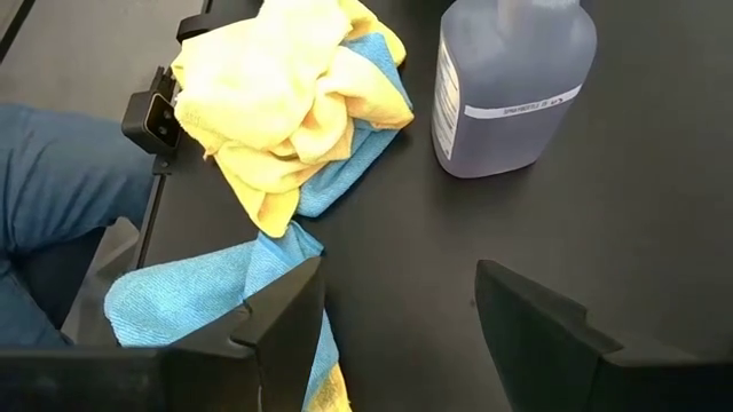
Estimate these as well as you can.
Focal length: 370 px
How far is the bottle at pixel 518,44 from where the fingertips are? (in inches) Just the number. 6.5
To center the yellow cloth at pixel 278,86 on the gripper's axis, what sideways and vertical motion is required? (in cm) 8.5 to the left; 4.2 up
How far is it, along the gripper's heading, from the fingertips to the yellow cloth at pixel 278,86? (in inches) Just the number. 8.8
